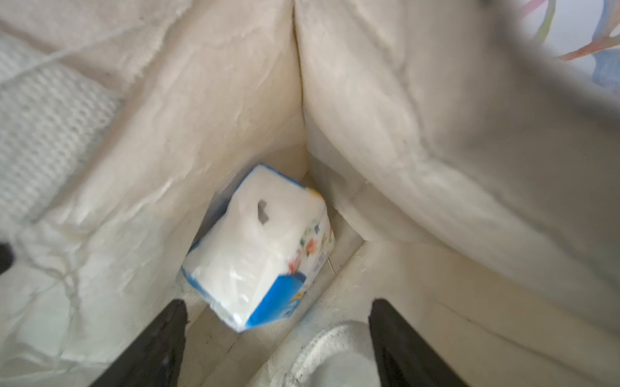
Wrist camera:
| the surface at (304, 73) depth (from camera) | 104 mm. |
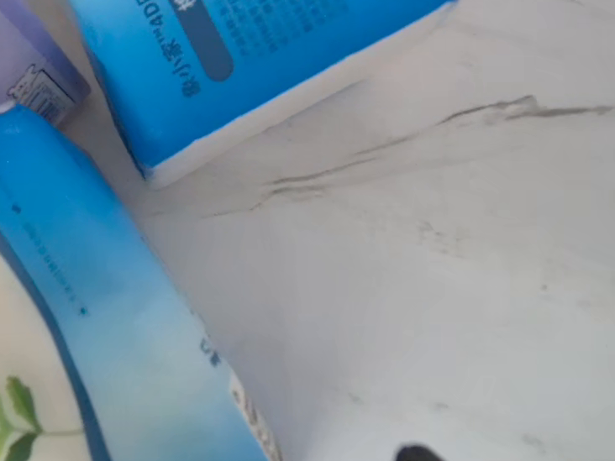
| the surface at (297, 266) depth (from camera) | 214 mm. |
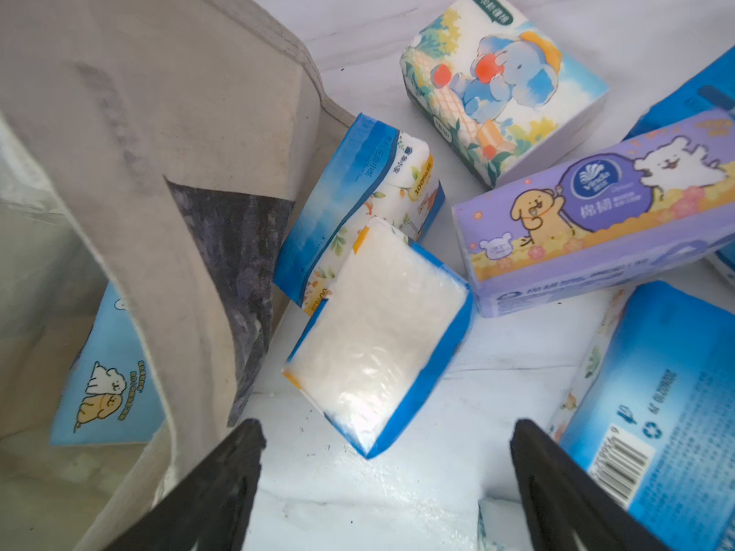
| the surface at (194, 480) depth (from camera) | 74 mm. |
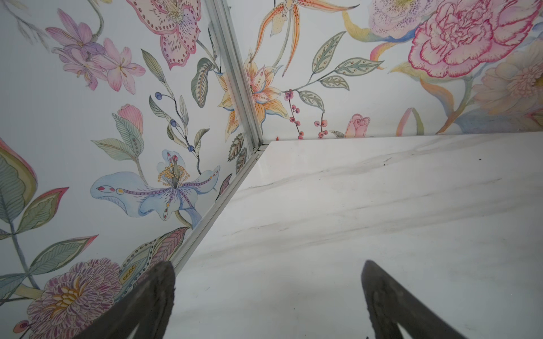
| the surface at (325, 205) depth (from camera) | 296 mm. |
